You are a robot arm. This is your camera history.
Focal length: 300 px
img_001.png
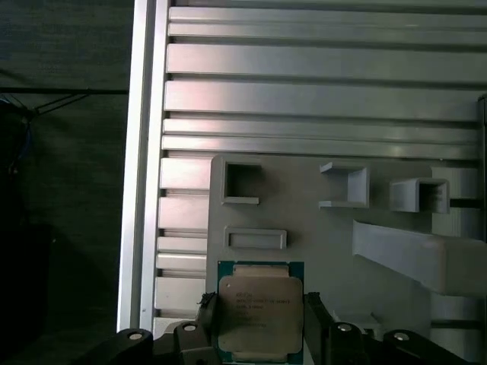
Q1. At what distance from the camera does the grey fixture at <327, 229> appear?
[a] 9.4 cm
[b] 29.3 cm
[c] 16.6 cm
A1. b

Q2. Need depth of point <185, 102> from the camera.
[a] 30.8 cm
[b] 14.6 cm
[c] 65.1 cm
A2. a

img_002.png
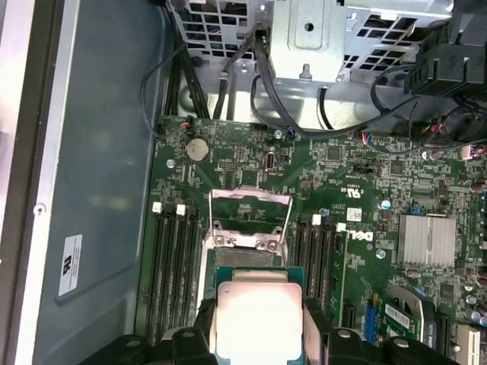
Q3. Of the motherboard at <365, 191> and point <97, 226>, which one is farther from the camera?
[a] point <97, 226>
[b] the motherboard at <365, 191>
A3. b

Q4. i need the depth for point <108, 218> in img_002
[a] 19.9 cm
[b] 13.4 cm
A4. a

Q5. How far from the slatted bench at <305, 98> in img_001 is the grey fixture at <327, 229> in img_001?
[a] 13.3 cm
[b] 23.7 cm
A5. a

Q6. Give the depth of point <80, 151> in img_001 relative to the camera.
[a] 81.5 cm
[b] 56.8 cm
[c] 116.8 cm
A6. c

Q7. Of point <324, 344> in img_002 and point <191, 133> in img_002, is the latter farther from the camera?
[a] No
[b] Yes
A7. b

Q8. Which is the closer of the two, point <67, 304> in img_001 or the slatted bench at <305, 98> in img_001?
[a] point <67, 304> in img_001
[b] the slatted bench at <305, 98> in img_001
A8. b

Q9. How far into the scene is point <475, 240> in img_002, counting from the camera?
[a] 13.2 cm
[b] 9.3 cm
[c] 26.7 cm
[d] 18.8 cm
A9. c

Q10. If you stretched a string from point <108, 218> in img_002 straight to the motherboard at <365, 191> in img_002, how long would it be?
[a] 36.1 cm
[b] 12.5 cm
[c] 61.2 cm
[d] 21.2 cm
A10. d

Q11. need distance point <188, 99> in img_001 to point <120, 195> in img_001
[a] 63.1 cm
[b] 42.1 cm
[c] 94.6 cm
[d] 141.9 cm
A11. c

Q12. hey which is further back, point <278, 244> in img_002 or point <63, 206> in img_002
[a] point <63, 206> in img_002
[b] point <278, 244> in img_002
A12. b

